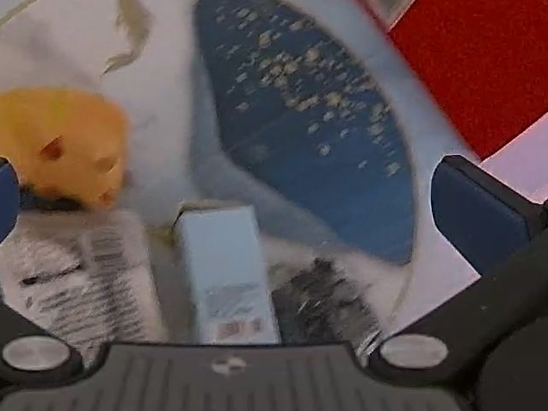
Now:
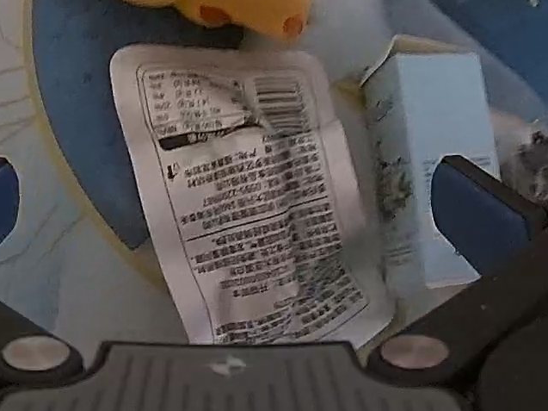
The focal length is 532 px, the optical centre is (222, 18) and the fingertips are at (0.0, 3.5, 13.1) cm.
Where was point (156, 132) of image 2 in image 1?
[18, 275]
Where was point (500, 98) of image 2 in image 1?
[290, 232]
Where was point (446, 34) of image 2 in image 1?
[241, 188]
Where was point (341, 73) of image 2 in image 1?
[157, 224]
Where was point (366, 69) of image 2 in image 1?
[176, 216]
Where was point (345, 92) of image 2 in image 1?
[160, 237]
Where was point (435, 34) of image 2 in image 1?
[229, 189]
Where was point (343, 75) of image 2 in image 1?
[159, 225]
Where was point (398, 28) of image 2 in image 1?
[199, 188]
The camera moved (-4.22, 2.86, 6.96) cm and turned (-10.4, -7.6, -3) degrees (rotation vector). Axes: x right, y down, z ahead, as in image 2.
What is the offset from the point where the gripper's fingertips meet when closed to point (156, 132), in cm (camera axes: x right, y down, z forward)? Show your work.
Match in image 1: (18, 275)
Lens distortion: too large to triangulate
Depth ≈ 14.0 cm
Right of the camera = (x − centre x) × depth ÷ focal length = (156 − 222) × 14.0 ÷ 532 = -1.7 cm
Down from the camera = (y − centre y) × depth ÷ focal length = (132 − 18) × 14.0 ÷ 532 = 3.0 cm
From the fingertips = (right, down, depth) − fingertips = (-1.7, 3.0, 14.0) − (0.0, 3.5, 13.1) = (-1.7, -0.5, 0.9) cm
Between the fingers? maybe
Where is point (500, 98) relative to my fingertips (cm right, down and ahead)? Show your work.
Match in image 1: (290, 232)
Lens distortion: too large to triangulate
Depth ≈ 17.0 cm
Right of the camera ≈ 9.9 cm
Down from the camera ≈ 2.9 cm
From the fingertips = (right, down, depth) − fingertips = (9.9, 2.9, 17.0) − (0.0, 3.5, 13.1) = (9.9, -0.6, 3.9) cm
Between the fingers? no
